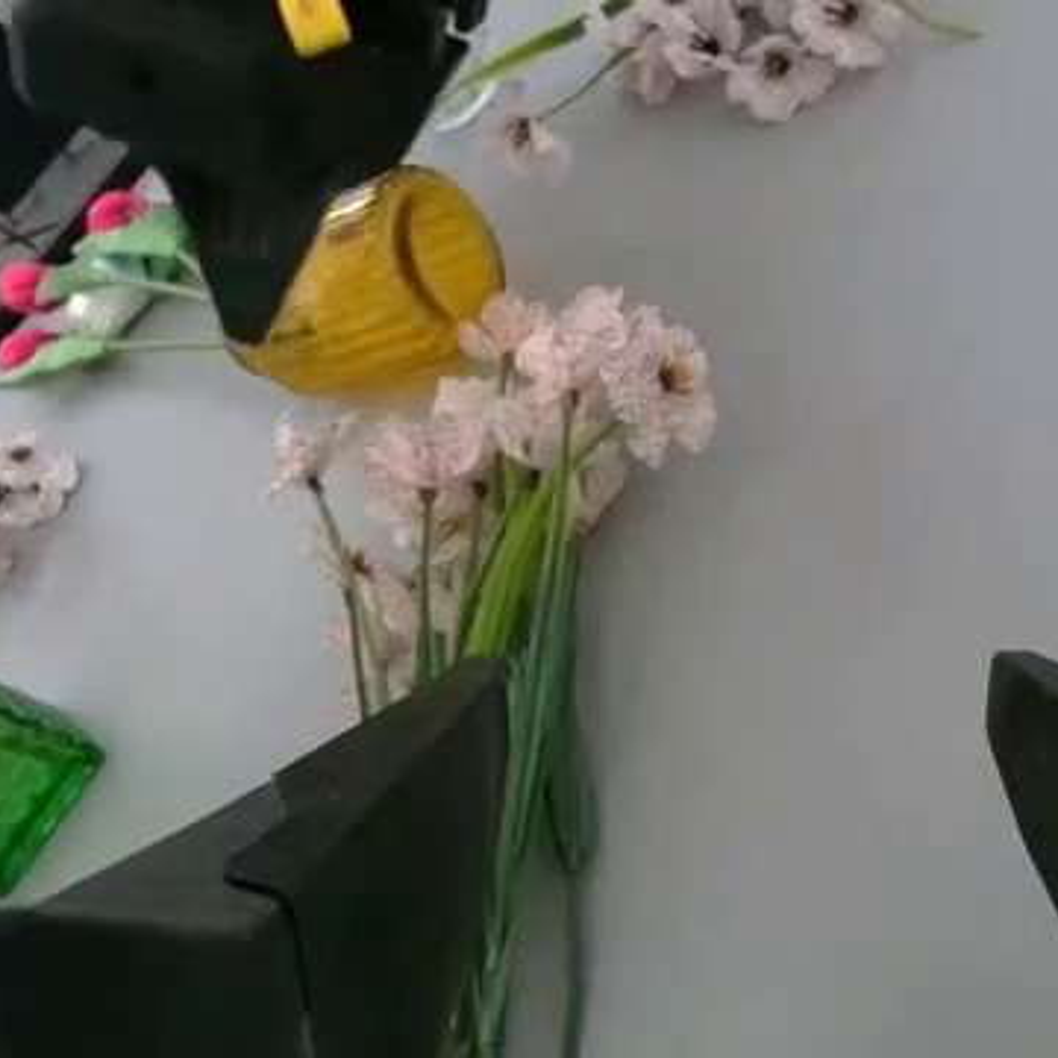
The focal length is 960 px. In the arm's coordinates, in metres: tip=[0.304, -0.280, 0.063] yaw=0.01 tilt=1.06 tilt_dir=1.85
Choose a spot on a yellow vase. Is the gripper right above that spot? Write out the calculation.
Yellow vase: pixel (401, 268)
Where the gripper would land: (898, 878)
Gap right in the picture ~ -0.116 m
Gap up in the picture ~ 0.193 m
Picture right, in the arm's axes = (cos(yaw), sin(yaw)) = (cos(0.01), sin(0.01)) = (1.000, 0.010)
Picture up, in the arm's axes = (-sin(yaw), cos(yaw)) = (-0.010, 1.000)
Move = gap right * picture right + gap up * picture up = -0.116 * (1.000, 0.010) + 0.193 * (-0.010, 1.000) = (-0.118, 0.192) m
Target = tip + move = (0.304, -0.280) + (-0.118, 0.192) = (0.186, -0.088) m
Length of the move = sqrt((-0.118)**2 + 0.192**2) = 0.225 m
Lined up (within 0.02 m)? 0.225 >= 0.02, so no
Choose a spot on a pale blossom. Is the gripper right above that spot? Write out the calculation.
Pale blossom: pixel (780, 74)
Where the gripper would land: (898, 878)
Gap right in the picture ~ 0.003 m
Gap up in the picture ~ 0.263 m
Picture right, in the arm's axes = (cos(yaw), sin(yaw)) = (cos(0.01), sin(0.01)) = (1.000, 0.010)
Picture up, in the arm's axes = (-sin(yaw), cos(yaw)) = (-0.010, 1.000)
Move = gap right * picture right + gap up * picture up = 0.003 * (1.000, 0.010) + 0.263 * (-0.010, 1.000) = (0.000, 0.263) m
Target = tip + move = (0.304, -0.280) + (0.000, 0.263) = (0.304, -0.017) m
Length of the move = sqrt(0.000**2 + 0.263**2) = 0.263 m
Lined up (within 0.02 m)? 0.263 >= 0.02, so no
